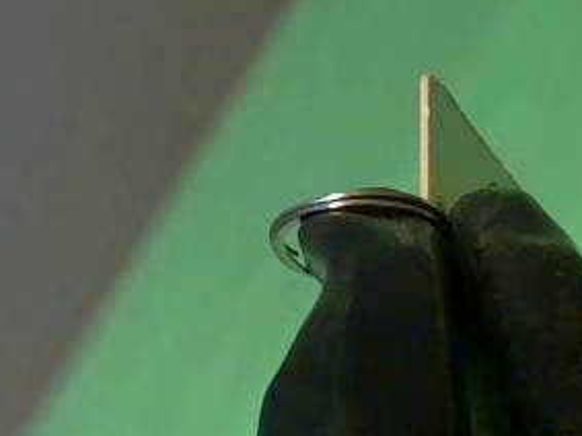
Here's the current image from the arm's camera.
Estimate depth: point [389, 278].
70mm.
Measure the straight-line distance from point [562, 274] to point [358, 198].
27mm.
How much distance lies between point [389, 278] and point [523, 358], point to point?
13mm.
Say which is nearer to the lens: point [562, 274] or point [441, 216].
Point [562, 274].
